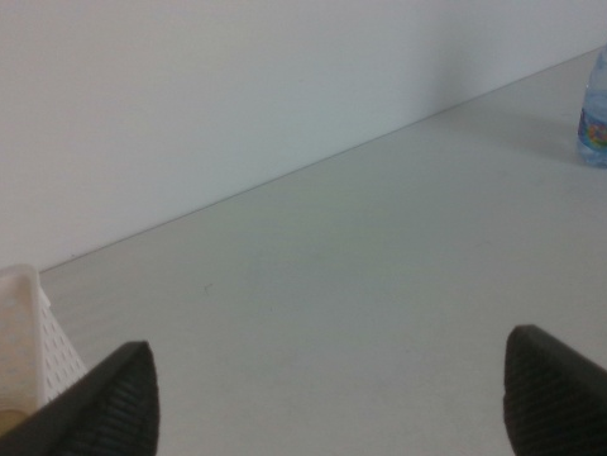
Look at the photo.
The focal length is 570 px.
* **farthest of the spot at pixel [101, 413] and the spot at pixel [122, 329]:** spot at pixel [122, 329]
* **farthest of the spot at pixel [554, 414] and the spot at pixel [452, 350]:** spot at pixel [452, 350]
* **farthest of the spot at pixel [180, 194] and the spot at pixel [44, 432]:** spot at pixel [180, 194]
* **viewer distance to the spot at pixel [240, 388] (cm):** 48.6
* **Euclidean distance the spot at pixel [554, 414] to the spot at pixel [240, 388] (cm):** 41.5
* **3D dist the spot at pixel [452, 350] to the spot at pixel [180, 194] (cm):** 34.4
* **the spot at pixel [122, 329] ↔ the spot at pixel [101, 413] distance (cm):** 49.5
